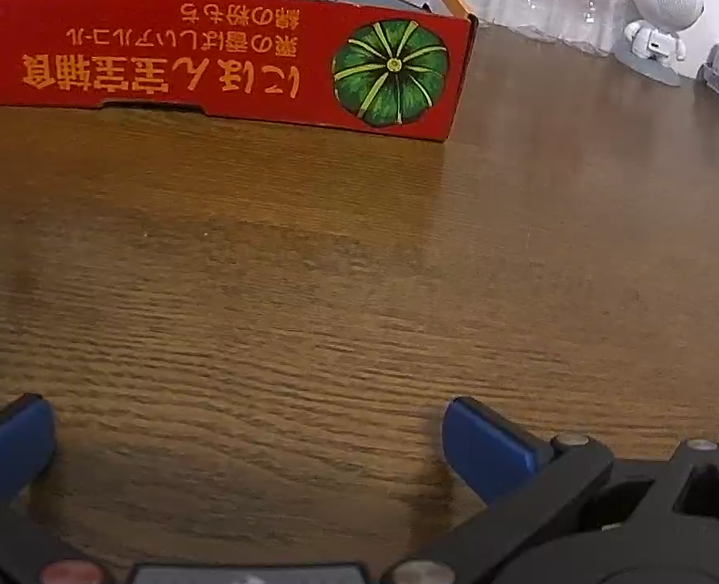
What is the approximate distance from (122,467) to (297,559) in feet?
0.17

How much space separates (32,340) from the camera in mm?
165

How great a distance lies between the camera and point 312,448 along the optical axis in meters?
0.16

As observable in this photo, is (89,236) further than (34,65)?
No

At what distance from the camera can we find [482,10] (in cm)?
57.8

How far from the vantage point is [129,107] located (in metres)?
0.30

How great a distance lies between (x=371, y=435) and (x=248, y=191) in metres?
0.13

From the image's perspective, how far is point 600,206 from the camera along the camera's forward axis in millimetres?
294

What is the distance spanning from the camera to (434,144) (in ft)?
1.03

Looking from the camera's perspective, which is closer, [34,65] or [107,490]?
[107,490]

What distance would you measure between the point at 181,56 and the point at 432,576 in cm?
27.7

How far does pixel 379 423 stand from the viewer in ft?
0.55

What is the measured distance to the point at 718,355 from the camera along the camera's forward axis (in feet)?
0.71

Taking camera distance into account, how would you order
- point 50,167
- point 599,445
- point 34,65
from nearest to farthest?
point 599,445
point 50,167
point 34,65

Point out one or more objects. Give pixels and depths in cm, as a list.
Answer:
- white figurine (663,18): 52.5 cm

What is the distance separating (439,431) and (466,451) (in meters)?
0.04

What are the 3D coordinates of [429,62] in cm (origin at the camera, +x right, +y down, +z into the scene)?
(3.8, -11.3, 28.2)

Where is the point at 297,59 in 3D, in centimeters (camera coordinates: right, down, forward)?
(-2.8, -11.4, 27.9)
